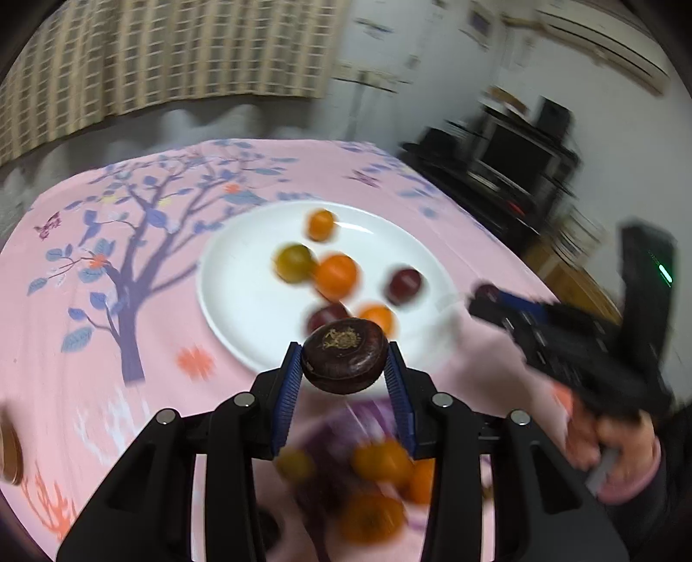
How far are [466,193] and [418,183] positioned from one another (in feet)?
2.090

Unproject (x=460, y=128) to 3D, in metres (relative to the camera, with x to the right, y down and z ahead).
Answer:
(0.644, -0.853, 1.168)

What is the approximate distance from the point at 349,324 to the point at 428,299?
0.180 m

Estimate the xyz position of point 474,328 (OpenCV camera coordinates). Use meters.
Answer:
(0.152, 0.050, 0.277)

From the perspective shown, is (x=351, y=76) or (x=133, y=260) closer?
(x=133, y=260)

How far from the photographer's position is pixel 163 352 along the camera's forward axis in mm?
180

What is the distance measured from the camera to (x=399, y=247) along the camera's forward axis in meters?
0.329

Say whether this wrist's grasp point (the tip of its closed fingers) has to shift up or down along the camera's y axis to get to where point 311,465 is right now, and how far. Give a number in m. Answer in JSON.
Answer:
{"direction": "down", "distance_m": 0.082}

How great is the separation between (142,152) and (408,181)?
93.1 centimetres

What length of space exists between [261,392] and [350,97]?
1.226 meters

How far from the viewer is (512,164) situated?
3.664 ft

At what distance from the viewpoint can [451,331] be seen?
22.4 cm

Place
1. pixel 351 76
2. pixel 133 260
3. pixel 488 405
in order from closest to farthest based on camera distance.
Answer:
pixel 488 405
pixel 133 260
pixel 351 76

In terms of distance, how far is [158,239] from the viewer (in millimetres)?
268

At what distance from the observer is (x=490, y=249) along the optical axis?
1.312 ft

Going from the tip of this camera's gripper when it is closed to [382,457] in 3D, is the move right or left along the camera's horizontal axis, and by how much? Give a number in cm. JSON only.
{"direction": "right", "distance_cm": 2.6}

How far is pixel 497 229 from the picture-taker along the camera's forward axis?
2.974ft

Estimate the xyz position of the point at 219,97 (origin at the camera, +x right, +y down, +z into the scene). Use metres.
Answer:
(-0.446, -0.678, 0.713)

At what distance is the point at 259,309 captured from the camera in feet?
0.766

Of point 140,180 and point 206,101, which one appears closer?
point 140,180

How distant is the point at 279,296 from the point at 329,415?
121mm

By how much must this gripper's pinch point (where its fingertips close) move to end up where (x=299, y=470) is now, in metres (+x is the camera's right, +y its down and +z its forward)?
(-0.026, 0.081, 0.004)

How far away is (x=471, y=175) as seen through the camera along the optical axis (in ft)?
3.407

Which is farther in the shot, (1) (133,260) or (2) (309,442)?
(1) (133,260)

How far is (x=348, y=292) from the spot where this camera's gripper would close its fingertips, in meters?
0.118

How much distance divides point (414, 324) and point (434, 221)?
0.233 metres

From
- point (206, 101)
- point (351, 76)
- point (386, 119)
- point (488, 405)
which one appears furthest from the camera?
point (386, 119)
